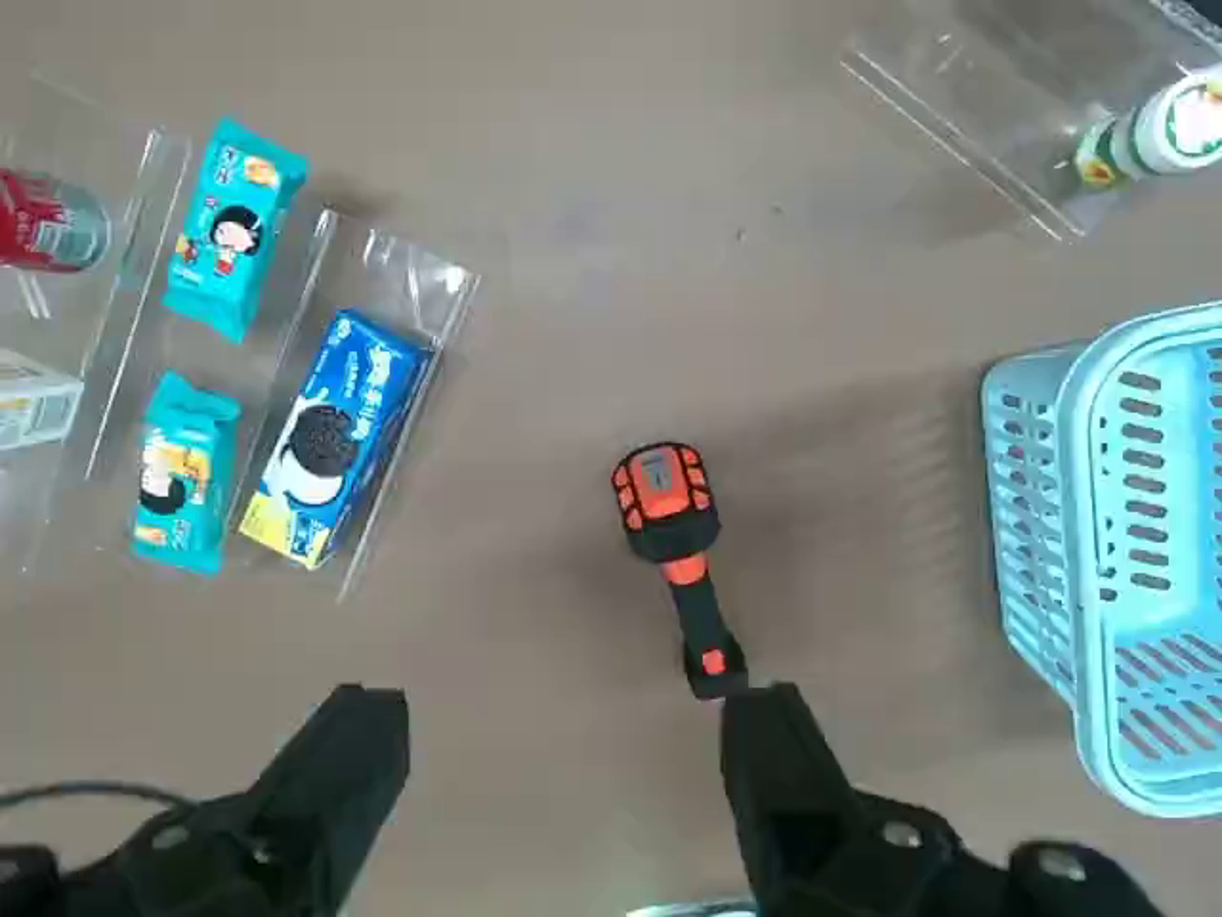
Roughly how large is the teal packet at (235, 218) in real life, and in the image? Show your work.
Real span ≈ 11.9 cm
Endpoints: (198, 319), (265, 141)
Span in the image = √((265 - 198)² + (319 - 141)²) = 190 px
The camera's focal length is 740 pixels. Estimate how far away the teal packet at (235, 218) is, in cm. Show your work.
Distance = focal length × real span / span in the image = 740 × 11.9 / 190 = 46.3 cm
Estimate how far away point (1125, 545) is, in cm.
61.6
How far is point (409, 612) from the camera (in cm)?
62.8
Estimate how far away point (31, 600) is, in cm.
62.4
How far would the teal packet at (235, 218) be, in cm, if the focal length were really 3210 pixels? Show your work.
Distance = focal length × real span / span in the image = 3210 × 11.9 / 190 = 201.0 cm
